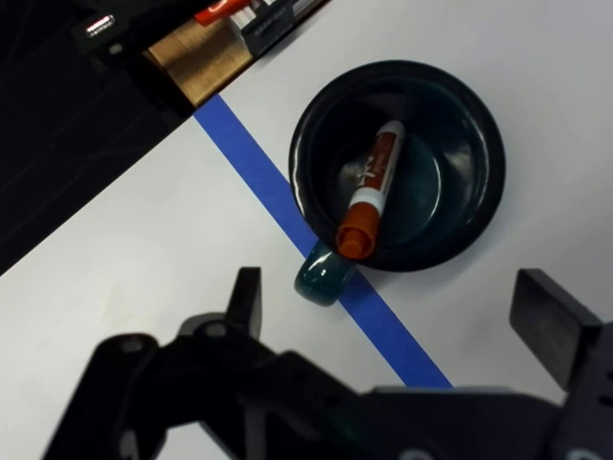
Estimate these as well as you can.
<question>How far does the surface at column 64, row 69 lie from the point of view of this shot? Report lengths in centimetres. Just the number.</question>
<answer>112.2</answer>
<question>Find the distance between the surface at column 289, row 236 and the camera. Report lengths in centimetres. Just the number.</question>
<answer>31.9</answer>
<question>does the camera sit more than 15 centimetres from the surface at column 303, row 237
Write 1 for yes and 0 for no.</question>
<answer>1</answer>
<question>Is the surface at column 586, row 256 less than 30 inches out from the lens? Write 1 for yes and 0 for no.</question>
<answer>1</answer>
